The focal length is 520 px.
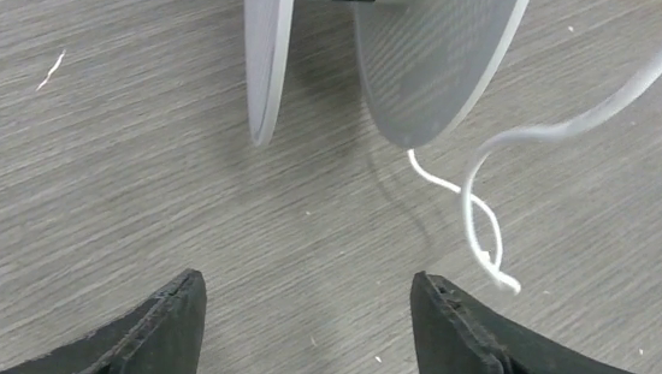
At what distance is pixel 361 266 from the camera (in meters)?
0.255

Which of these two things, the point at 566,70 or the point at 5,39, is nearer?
the point at 5,39

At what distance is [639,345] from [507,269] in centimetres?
8.2

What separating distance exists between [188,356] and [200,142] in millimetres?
154

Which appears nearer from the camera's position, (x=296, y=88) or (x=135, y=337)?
(x=135, y=337)

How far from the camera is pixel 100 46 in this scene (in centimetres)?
27.1

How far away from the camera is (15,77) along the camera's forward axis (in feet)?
0.838

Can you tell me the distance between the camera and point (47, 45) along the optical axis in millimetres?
266

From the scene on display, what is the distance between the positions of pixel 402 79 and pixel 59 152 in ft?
0.535

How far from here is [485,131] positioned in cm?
30.0

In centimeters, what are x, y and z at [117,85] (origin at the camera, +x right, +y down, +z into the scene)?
(-10.8, -5.1, 26.5)

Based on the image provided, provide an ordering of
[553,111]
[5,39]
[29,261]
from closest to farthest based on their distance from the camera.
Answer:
1. [29,261]
2. [5,39]
3. [553,111]

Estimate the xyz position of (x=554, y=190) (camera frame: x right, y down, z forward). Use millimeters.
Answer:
(126, 2, 295)

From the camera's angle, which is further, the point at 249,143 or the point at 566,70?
the point at 566,70

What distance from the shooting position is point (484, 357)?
0.285 feet

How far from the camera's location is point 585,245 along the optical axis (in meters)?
0.285

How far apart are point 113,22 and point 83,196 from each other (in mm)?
99

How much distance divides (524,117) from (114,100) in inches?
8.94

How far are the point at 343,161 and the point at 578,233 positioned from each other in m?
0.137

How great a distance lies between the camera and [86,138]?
251 millimetres

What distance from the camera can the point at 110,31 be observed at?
276mm

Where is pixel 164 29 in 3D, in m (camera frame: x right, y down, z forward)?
(-0.089, -0.084, 0.283)

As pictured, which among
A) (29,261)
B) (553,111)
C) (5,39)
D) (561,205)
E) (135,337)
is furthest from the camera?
(553,111)
